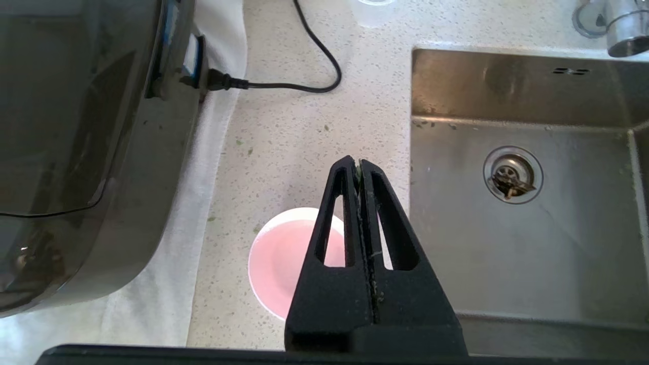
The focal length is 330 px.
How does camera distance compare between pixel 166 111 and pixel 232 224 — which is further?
pixel 232 224

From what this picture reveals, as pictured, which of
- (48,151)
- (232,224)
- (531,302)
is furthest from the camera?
(531,302)

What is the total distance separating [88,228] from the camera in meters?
0.234

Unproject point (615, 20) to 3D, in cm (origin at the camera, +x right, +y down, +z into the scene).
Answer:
(38.3, -21.9, 43.4)

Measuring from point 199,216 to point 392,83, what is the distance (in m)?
0.314

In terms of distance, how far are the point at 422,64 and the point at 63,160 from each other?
45.9 centimetres

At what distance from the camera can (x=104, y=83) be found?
24.1 cm

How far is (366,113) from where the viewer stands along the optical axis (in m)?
0.449

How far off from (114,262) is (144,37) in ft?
0.619

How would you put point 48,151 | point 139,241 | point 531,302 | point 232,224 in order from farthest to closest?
point 531,302 → point 232,224 → point 139,241 → point 48,151

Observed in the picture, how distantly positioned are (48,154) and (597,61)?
2.143 feet

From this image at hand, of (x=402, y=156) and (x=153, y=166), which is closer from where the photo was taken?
(x=153, y=166)

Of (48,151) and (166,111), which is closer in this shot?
(48,151)

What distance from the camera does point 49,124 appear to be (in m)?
0.220

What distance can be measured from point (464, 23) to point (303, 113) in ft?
0.896

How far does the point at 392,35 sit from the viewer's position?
1.554ft

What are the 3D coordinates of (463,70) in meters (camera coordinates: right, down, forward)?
(0.211, -0.177, 0.509)

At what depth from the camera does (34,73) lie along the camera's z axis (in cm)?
22.1

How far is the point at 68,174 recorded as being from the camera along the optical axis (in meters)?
0.222

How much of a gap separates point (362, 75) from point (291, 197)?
19.9 centimetres

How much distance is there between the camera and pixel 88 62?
0.236 metres

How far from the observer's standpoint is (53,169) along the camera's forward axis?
0.714ft

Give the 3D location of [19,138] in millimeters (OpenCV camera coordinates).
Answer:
(-200, -30, 212)
